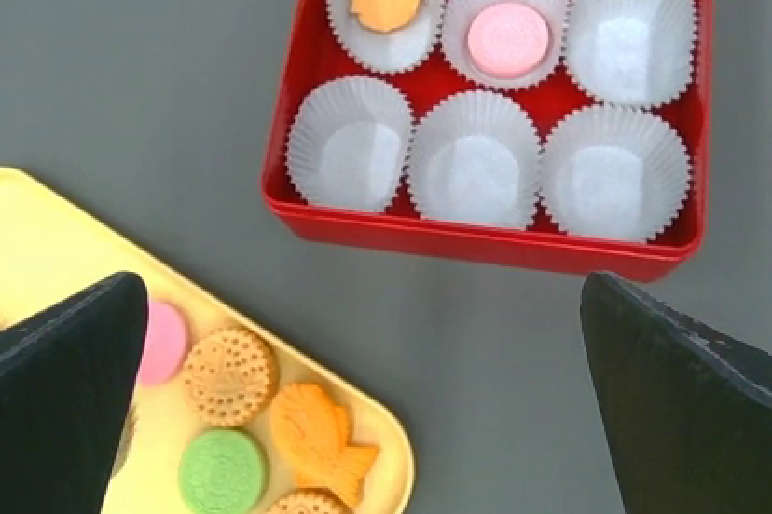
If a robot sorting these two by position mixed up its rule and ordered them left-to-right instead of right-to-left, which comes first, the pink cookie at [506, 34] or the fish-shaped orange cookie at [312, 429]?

the fish-shaped orange cookie

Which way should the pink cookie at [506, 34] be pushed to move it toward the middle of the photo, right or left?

left

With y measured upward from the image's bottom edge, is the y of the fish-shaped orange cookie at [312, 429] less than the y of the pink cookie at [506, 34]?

yes

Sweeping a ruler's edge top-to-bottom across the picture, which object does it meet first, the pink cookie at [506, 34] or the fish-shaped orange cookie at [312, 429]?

the pink cookie

